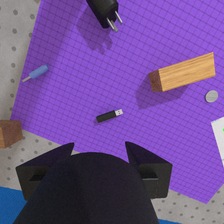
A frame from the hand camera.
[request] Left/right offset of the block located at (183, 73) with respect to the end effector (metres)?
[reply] Around 0.109 metres to the right.
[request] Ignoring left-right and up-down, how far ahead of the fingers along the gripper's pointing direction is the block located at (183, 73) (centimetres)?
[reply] Roughly 2.4 centimetres.
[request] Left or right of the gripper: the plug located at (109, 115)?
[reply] Right for the plug located at (109, 115).
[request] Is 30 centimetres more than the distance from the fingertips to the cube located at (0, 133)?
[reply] Yep
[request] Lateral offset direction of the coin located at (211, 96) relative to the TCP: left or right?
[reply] right
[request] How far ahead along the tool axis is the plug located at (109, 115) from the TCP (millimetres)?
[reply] Close to 48 millimetres.
